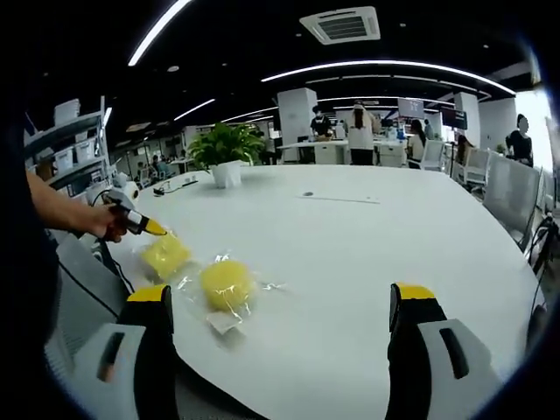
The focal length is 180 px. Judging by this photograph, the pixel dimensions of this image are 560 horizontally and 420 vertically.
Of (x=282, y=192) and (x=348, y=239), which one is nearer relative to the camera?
(x=348, y=239)

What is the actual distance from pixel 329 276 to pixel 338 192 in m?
0.42

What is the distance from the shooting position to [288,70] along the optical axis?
3.31 meters

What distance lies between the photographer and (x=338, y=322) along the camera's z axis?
0.19 m

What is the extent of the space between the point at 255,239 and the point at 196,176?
4.303 feet

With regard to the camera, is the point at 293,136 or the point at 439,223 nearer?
the point at 439,223

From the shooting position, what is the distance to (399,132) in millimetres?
4085

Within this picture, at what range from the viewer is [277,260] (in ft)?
1.09

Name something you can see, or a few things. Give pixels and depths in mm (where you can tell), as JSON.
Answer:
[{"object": "flat yellow silicone block", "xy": [164, 255], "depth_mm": 307}, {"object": "potted plant", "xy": [226, 154], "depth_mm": 815}, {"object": "crinkled clear plastic bag", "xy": [220, 320]}, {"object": "round yellow silicone block", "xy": [226, 283], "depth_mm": 231}]

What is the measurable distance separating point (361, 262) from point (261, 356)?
22.4 cm

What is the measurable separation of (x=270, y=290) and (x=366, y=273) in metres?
0.15

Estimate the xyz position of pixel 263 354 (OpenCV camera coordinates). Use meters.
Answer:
(-0.020, 0.170, 0.161)

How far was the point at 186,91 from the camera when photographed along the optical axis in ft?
11.45

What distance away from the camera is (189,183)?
1.17m

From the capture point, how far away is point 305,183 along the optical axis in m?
0.80

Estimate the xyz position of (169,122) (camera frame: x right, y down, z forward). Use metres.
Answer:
(-3.829, -2.875, 4.979)

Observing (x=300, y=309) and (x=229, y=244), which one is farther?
(x=229, y=244)

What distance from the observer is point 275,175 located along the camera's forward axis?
102.7 cm
